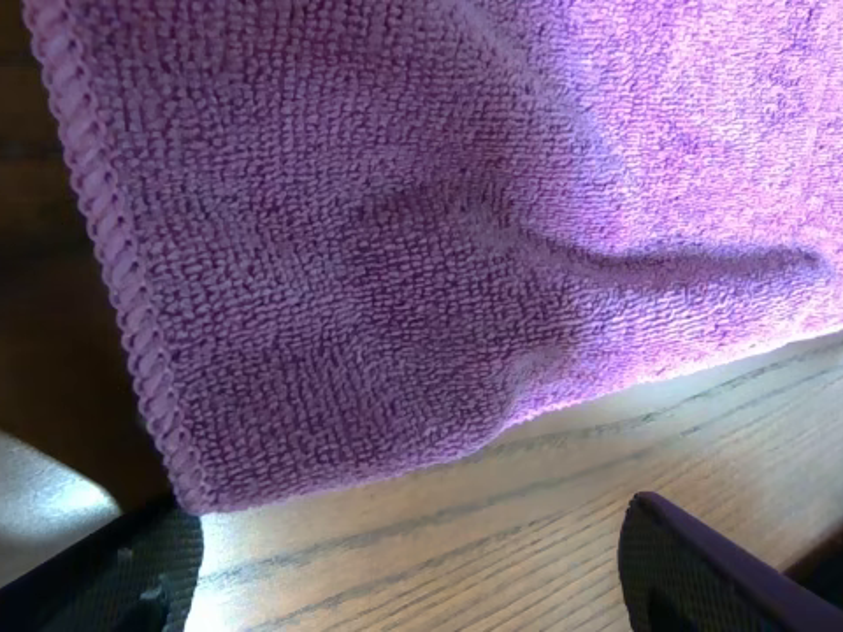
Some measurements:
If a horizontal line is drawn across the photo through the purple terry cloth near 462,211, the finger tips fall below it.
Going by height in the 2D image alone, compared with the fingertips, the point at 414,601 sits lower.
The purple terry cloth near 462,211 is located 54 millimeters from the end effector's fingertips.
